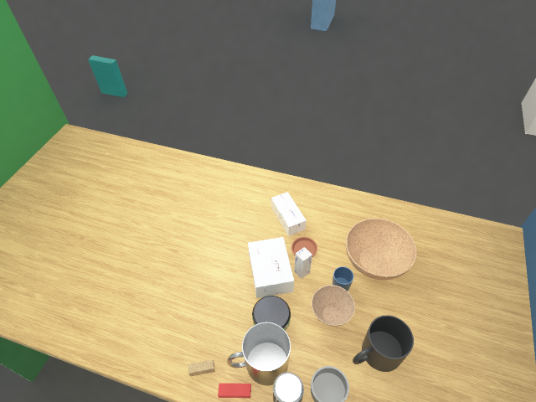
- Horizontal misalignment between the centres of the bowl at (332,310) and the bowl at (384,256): 0.188 metres
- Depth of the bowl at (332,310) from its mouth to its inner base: 0.048 metres
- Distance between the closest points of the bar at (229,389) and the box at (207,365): 0.029 metres
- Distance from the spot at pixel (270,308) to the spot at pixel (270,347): 0.080 metres
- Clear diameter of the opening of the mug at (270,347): 0.090 metres
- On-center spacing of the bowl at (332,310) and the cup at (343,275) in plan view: 0.078 metres
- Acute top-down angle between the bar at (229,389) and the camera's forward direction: 88 degrees
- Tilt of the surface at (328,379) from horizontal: 0 degrees
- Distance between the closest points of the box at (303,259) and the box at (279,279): 0.014 metres
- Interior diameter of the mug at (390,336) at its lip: 0.083 metres
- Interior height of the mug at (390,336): 0.077 metres
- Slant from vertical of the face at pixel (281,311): 90 degrees
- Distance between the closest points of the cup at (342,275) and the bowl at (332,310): 0.008 metres
